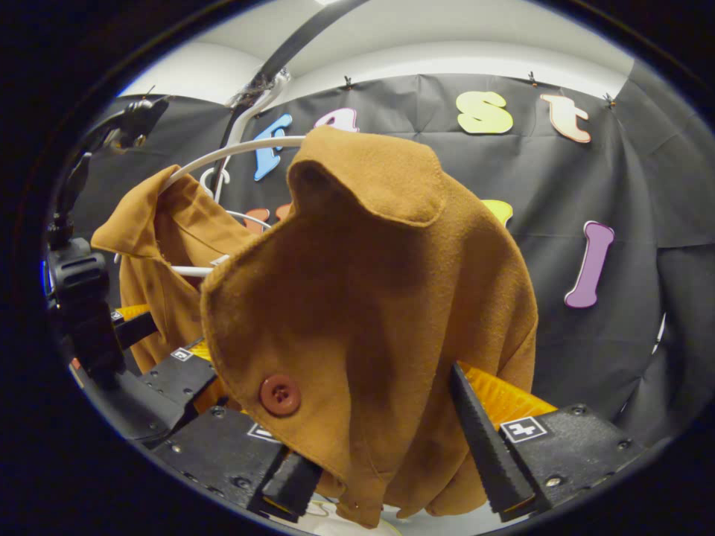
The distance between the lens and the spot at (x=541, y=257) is 494 mm.
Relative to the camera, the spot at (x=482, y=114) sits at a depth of 572 mm.
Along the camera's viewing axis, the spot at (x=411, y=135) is 674 mm out.
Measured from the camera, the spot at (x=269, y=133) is 875 mm away.
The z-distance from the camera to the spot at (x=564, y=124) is 428 mm.
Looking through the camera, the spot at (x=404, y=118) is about 684 mm away.
